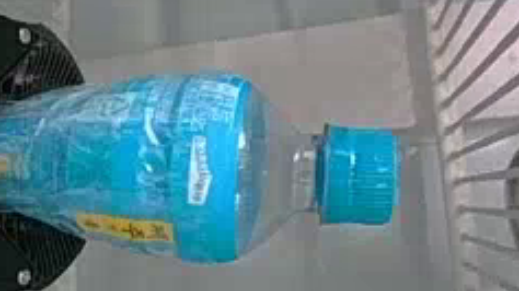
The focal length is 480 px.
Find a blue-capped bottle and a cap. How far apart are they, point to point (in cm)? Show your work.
Blue-capped bottle: pixel (158, 165), depth: about 12.5 cm
Cap: pixel (360, 191), depth: about 13.7 cm
Offset across the image: about 5.7 cm
Depth offset = 13.7 - 12.5 = 1.2 cm
Distance = sqrt(offset across the image^2 + depth offset^2) = sqrt(5.7^2 + 1.2^2) = 5.8 cm
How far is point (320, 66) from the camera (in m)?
0.350
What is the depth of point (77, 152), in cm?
13.2
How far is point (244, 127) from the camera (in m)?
0.127
